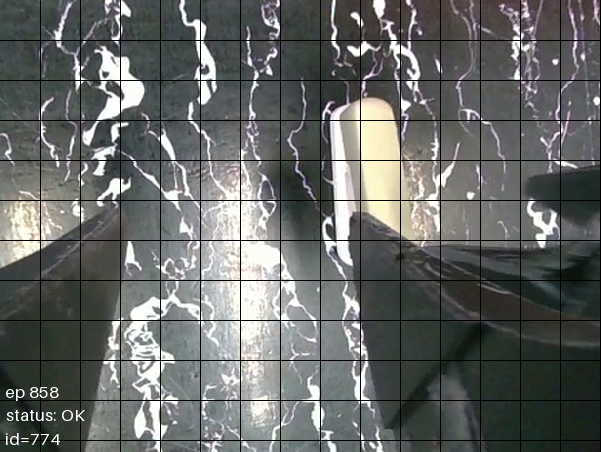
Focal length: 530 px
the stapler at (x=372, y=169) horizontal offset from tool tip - 3.1 inches to the right.
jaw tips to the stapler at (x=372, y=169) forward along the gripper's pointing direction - 4.4 inches.
